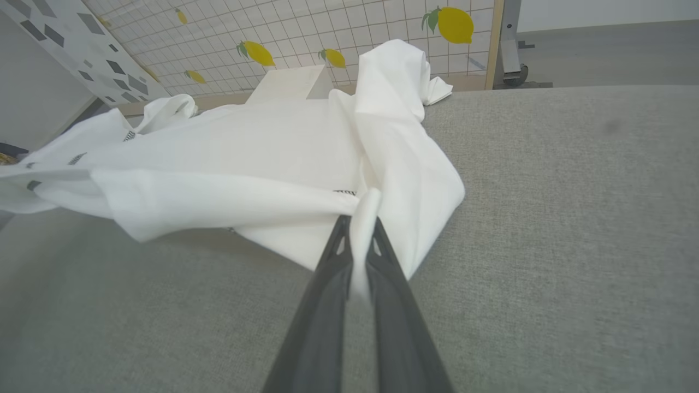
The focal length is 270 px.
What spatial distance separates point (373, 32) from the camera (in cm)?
65.8

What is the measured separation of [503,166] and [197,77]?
1.10 m

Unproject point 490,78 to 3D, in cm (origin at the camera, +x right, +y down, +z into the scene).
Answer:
(34.6, -29.2, 65.8)

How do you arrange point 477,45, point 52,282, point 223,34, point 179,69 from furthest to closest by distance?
point 179,69, point 223,34, point 477,45, point 52,282

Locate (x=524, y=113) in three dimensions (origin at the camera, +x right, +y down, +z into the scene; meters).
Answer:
(0.146, -0.069, 0.223)

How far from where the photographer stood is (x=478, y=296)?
15.2 cm

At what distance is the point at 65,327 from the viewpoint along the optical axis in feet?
0.73

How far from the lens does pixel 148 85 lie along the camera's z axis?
1086mm

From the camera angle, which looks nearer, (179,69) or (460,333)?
(460,333)

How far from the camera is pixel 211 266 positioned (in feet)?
0.69

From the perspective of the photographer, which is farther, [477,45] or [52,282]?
[477,45]

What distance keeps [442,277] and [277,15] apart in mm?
783

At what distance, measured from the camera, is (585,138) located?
194mm

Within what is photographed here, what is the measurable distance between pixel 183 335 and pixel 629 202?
1.001 ft

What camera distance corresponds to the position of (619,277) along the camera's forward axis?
0.14 m

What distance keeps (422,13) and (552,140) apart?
0.53 metres

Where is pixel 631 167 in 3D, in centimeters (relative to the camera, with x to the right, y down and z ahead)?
(18.6, -1.9, 17.2)

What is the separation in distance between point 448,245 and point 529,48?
839mm

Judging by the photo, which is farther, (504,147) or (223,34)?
(223,34)

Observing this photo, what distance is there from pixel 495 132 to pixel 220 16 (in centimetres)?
84.5

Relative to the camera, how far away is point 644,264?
0.456ft

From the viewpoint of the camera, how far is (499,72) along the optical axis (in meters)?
0.66

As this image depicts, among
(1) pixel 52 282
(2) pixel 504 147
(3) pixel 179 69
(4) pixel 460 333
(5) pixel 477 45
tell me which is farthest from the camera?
(3) pixel 179 69
